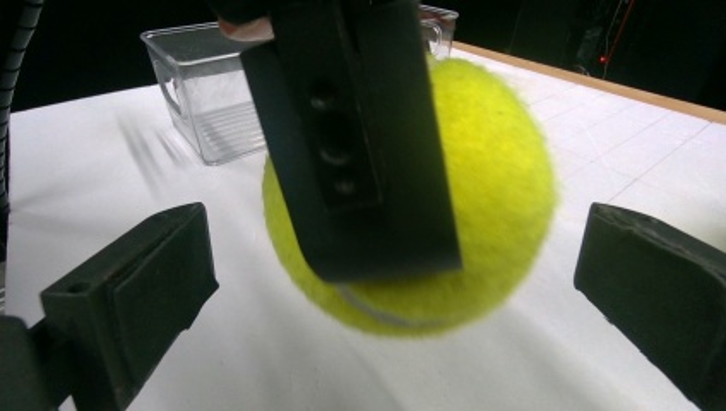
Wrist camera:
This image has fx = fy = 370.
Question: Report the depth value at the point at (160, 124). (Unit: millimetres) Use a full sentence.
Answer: The depth of the point at (160, 124) is 316 millimetres.

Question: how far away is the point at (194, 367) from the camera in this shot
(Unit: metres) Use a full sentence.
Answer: In this image, the depth of the point at (194, 367) is roughly 0.145 metres.

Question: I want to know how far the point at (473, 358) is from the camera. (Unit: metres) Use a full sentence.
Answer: From where the picture was taken, the point at (473, 358) is about 0.148 metres away.

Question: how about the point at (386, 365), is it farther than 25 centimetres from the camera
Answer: No.

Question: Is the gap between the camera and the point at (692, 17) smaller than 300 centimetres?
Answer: Yes.

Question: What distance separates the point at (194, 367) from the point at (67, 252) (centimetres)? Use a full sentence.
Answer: Measured point to point, the point at (194, 367) and the point at (67, 252) are 10.9 centimetres apart.

